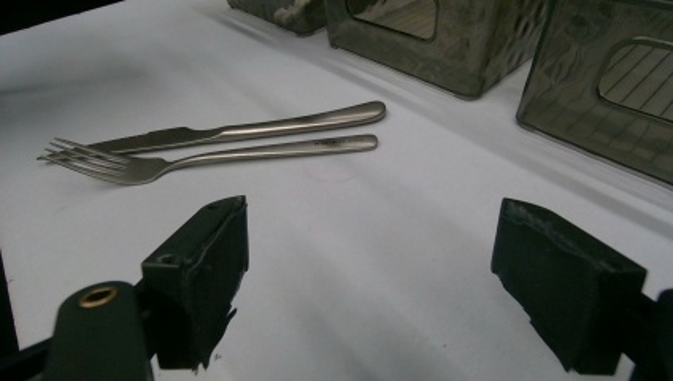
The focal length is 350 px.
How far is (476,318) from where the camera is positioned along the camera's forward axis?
0.433ft

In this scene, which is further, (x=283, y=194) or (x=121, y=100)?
(x=121, y=100)

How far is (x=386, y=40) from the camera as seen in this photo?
0.253 metres

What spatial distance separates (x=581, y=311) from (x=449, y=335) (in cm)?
6.9

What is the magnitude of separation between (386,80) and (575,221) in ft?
0.515

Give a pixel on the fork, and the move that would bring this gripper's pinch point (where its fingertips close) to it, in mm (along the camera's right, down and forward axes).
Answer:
(197,162), offset (-95, -24, 101)

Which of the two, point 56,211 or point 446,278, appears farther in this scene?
point 56,211

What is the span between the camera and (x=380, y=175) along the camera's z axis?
0.191m

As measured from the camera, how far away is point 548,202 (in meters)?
0.166

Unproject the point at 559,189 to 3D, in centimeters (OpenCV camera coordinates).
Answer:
(11.1, 0.0, 17.1)

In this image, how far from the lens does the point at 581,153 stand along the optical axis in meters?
0.186

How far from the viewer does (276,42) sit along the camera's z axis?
329mm

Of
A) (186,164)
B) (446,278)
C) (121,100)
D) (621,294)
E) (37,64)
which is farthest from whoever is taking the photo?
(37,64)

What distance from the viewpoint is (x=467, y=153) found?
0.640ft

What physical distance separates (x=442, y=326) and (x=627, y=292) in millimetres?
78

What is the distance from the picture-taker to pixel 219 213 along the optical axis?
0.268ft

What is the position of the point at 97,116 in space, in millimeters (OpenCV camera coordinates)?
(-188, -58, 270)
